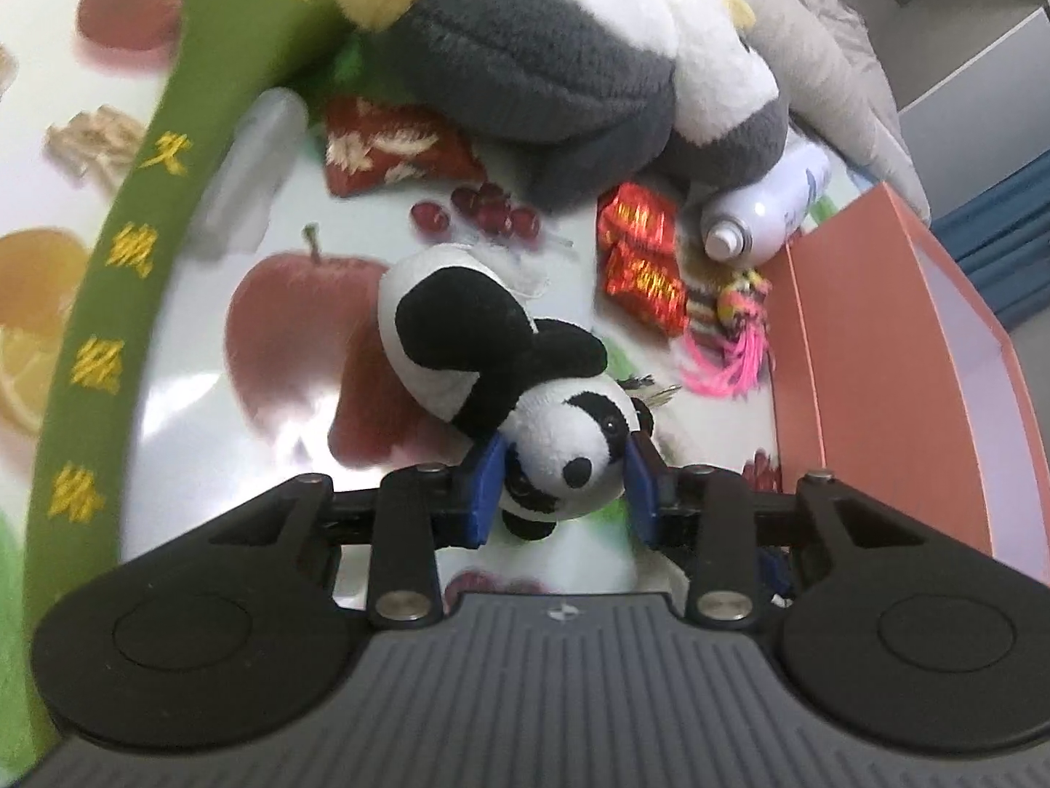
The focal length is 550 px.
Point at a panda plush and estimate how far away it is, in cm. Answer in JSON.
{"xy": [484, 367], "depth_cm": 15.2}
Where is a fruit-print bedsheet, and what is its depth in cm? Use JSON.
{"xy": [225, 426], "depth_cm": 15.1}
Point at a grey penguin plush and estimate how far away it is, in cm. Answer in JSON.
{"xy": [513, 22], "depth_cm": 18.8}
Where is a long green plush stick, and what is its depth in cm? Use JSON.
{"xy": [262, 16], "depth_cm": 17.4}
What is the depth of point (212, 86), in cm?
15.8
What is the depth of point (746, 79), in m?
0.285
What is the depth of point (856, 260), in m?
0.312
